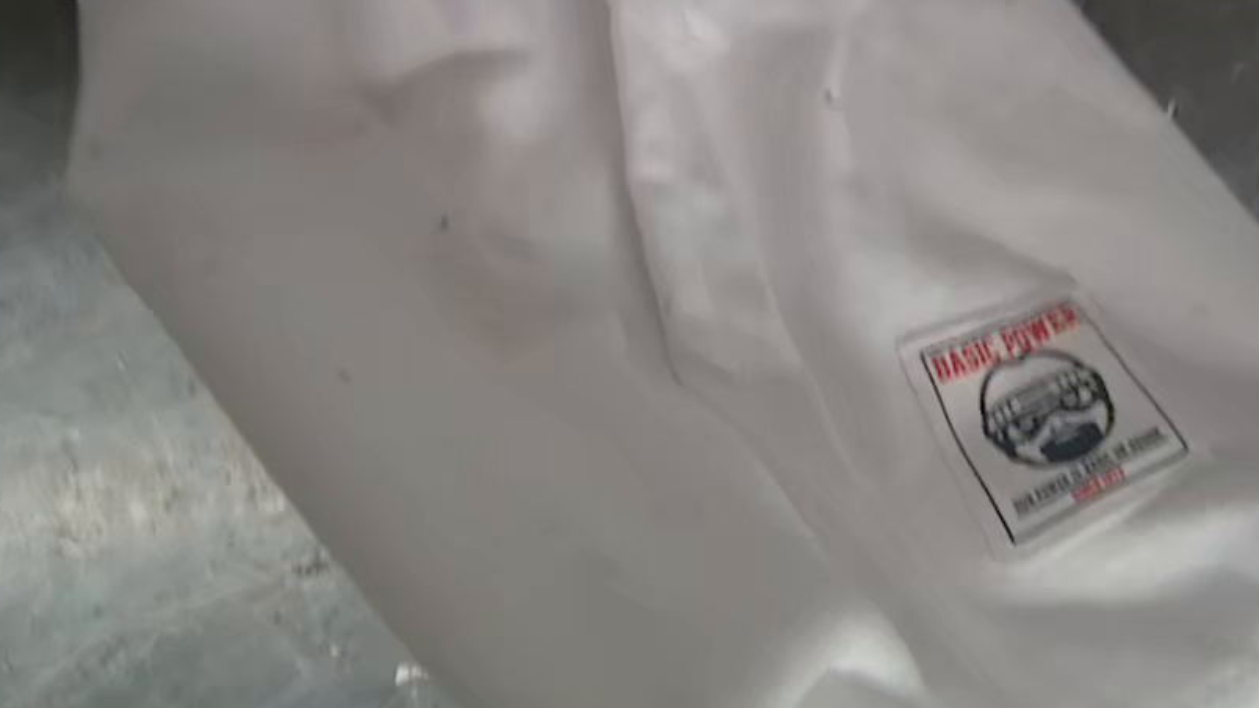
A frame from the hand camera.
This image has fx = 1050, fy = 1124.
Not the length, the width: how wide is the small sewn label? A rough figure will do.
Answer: 31 mm
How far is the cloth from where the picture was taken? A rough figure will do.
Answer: 186 mm
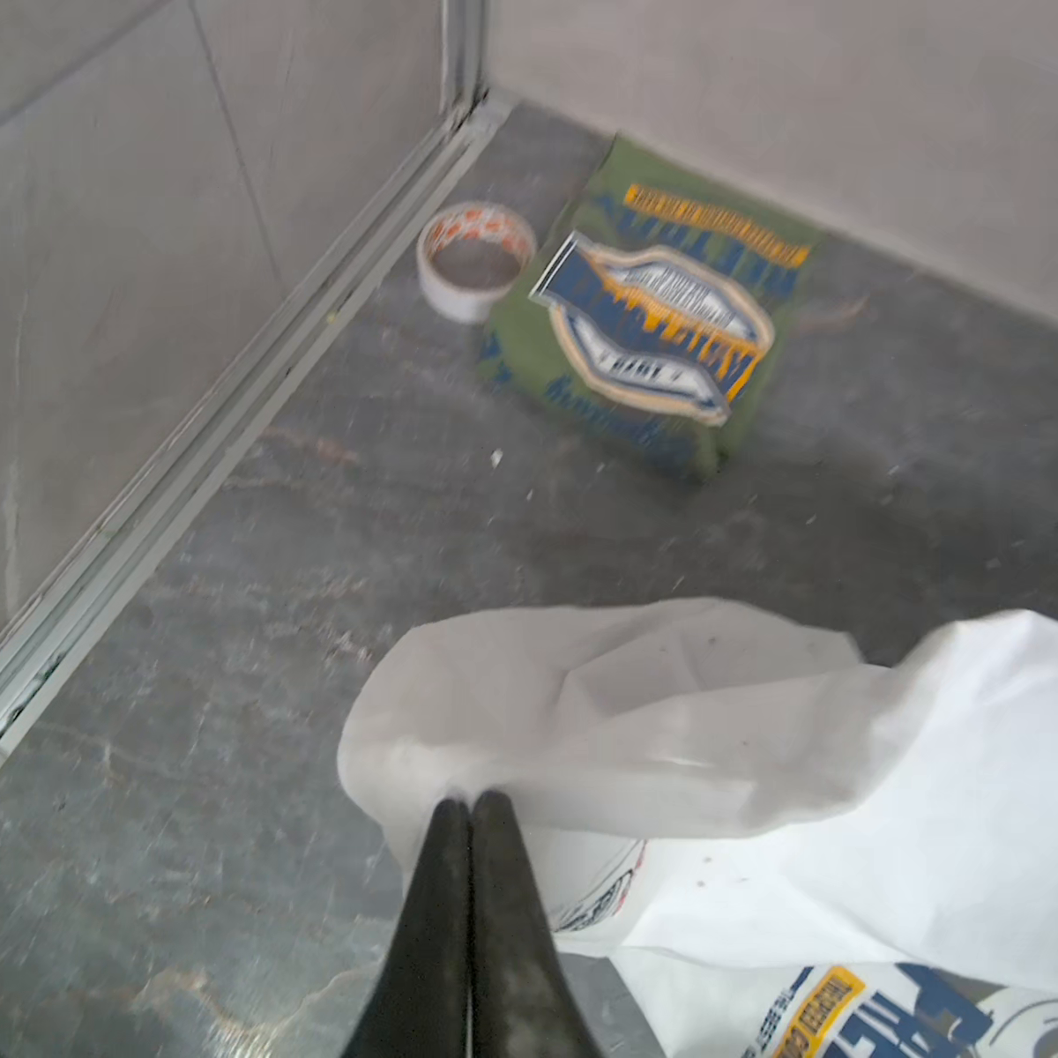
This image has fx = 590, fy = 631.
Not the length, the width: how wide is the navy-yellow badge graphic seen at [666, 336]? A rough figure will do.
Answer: 155 mm
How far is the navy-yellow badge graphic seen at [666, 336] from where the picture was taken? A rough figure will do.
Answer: 406 mm
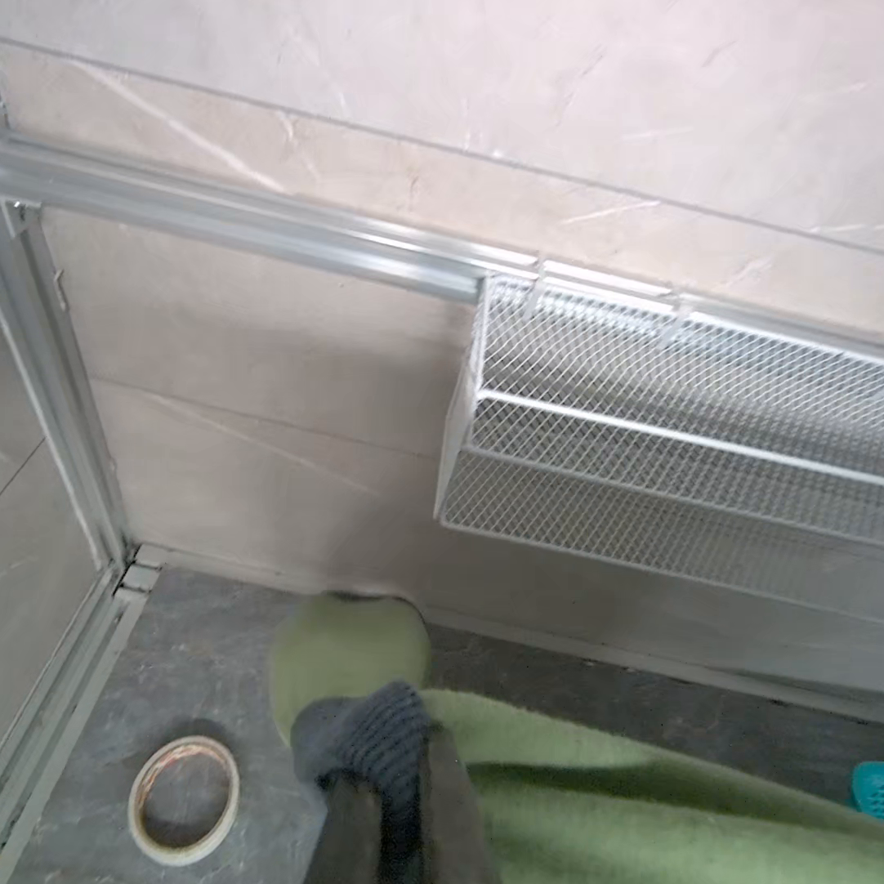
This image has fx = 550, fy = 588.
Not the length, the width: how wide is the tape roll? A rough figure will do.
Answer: 95 mm
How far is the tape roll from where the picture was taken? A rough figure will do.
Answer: 524 mm
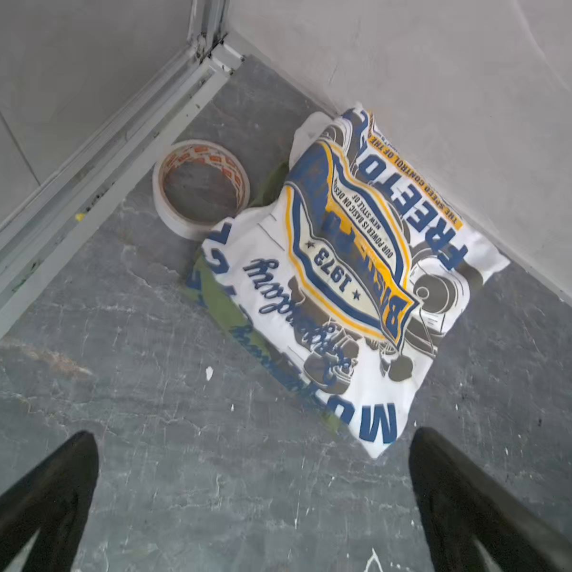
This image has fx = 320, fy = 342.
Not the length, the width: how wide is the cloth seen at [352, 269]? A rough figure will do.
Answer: 211 mm
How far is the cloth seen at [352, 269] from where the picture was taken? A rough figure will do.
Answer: 246 mm
